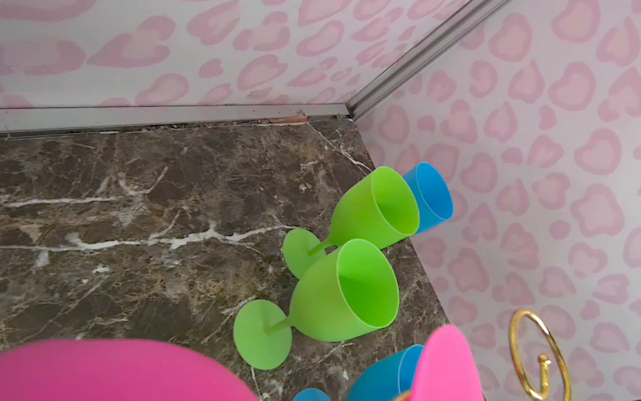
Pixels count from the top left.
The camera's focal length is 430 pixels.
Give me the range from the camera to the surface at <244, 127>. (Unit: cm)
It's 62.1 centimeters away.

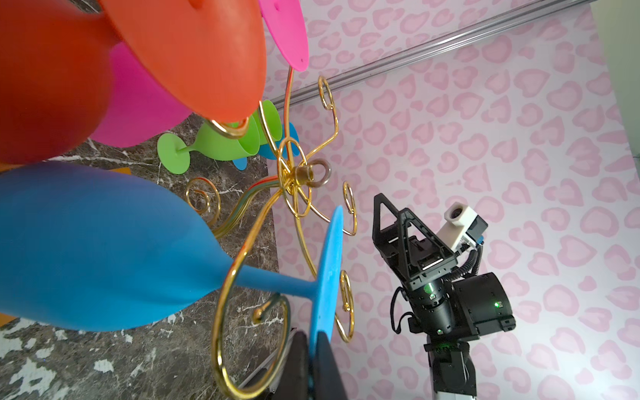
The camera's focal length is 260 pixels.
Give me the range from the camera to the surface at <484, 290>. (Unit: cm)
It's 37.4 centimeters away.

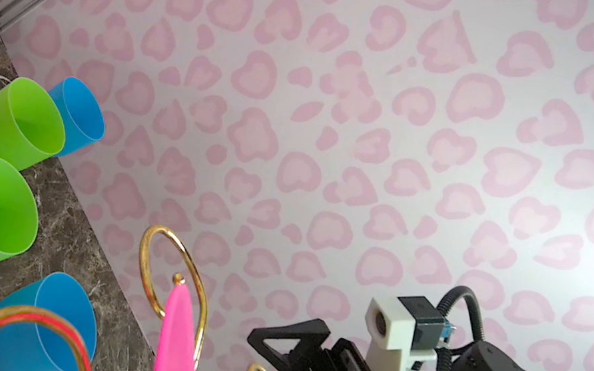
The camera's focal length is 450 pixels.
Give me the range from the camera to the surface at <297, 9>. (Unit: cm)
It's 72.1 centimeters away.

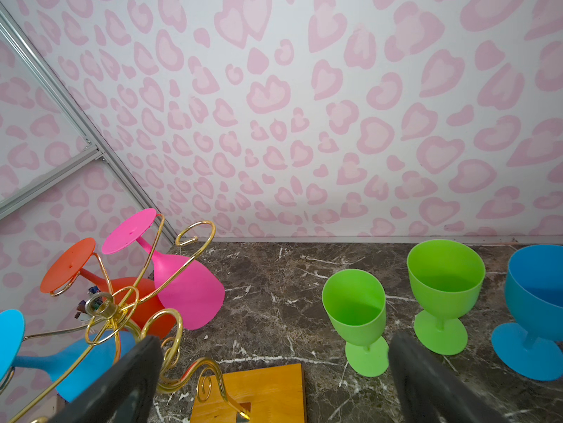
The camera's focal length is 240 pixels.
Give me the range from the camera to the surface at <416, 318>. (Unit: cm)
It's 43.4 centimeters away.

